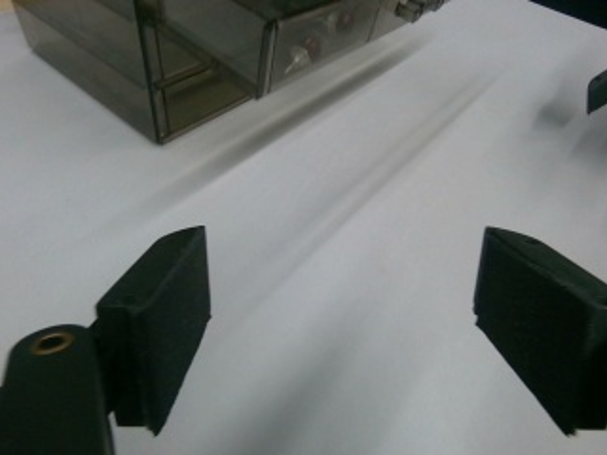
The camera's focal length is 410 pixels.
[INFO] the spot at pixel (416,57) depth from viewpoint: 34.9 cm
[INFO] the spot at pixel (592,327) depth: 6.5 cm
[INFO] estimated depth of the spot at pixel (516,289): 8.3 cm
